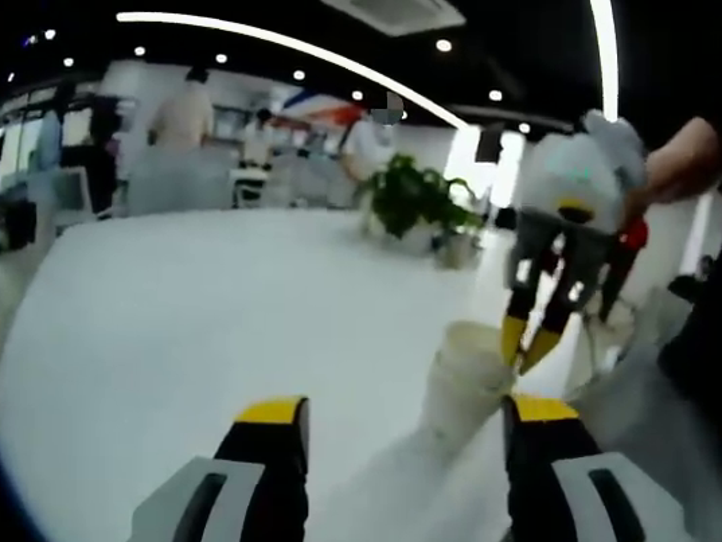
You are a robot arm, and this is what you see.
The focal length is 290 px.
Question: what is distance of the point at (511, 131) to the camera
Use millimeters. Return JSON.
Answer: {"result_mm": 4492}

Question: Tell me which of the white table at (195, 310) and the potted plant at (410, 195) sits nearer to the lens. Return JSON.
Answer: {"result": "white table"}

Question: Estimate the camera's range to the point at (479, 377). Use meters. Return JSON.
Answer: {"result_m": 0.19}

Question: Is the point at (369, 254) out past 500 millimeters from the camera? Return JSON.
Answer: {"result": true}

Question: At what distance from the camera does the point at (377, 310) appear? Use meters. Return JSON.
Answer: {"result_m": 0.51}

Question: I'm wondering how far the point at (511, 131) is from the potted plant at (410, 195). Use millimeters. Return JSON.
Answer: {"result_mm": 5234}

